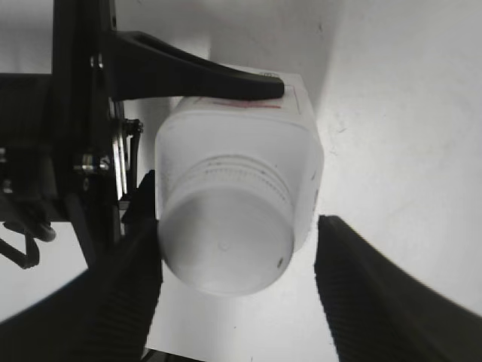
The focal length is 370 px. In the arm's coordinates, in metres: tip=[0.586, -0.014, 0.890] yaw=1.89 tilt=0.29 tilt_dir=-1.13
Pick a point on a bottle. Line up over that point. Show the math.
Bottle: pixel (239, 162)
Where the gripper would land: (239, 244)
Offset right in the picture: about -0.001 m
Offset up in the picture: about 0.029 m
Picture right, in the arm's axes = (cos(yaw), sin(yaw)) = (cos(1.89), sin(1.89)) = (-0.314, 0.949)
Picture up, in the arm's axes = (-sin(yaw), cos(yaw)) = (-0.949, -0.314)
Move = offset right * picture right + offset up * picture up = -0.001 * (-0.314, 0.949) + 0.029 * (-0.949, -0.314) = (-0.027, -0.010) m
New position = tip + move = (0.586, -0.014) + (-0.027, -0.010) = (0.559, -0.024) m
Length of the move = sqrt((-0.027)^2 + (-0.010)^2) = 0.029 m
Lined up before moving (within 0.02 m)? 0.029 >= 0.02, so no
